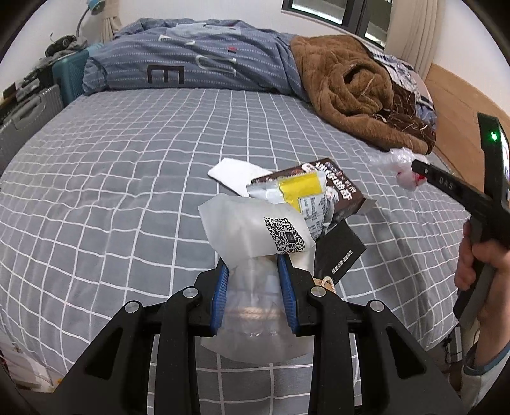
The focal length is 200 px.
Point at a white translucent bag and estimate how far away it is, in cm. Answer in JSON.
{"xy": [254, 333], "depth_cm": 8.3}
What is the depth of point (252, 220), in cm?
11.3
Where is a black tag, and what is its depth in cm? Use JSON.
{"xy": [337, 251], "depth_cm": 23.0}
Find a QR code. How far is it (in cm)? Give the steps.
Position in the image: (286, 237)
Edges: (279, 218), (292, 252)
Apparent size = sqrt((292 - 279)^2 + (252 - 218)^2) = 36 px
True size: about 2.3 cm
Distance = focal length * true size / apparent size = 200 * 2.3 / 36 = 12.8 cm
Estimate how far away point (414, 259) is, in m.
0.26
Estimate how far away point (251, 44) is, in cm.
55.4
